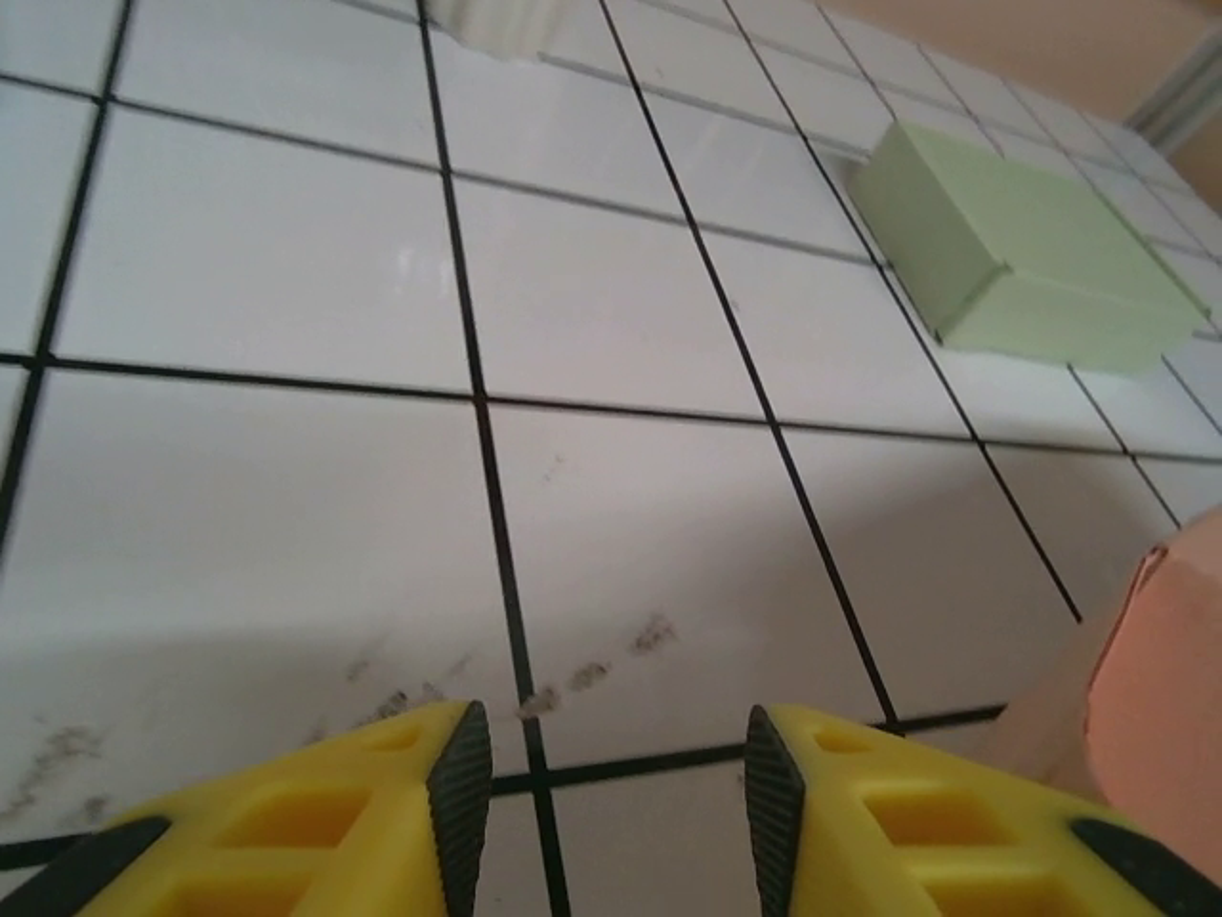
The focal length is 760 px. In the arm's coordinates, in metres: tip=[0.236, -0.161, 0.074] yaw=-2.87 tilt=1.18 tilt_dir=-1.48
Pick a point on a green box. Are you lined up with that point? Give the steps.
Green box: at (1016, 262)
Going straight down, the gripper lands at: (472, 851)
Offset right in the image ≈ 0.187 m
Offset up in the image ≈ 0.224 m
Image right, in the arm's axes = (cos(yaw), sin(yaw)) = (cos(-2.87), sin(-2.87)) = (-0.963, -0.268)
Image up, in the arm's axes = (-sin(yaw), cos(yaw)) = (0.268, -0.963)
Move = offset right × image right + offset up × image up = 0.187 × (-0.963, -0.268) + 0.224 × (0.268, -0.963) = (-0.120, -0.266) m
New position = tip + move = (0.236, -0.161) + (-0.120, -0.266) = (0.116, -0.427) m
Distance to move = √((-0.120)² + (-0.266)²) = 0.292 m
Lined up (within 0.02 m)? 0.292 ≥ 0.02, so no
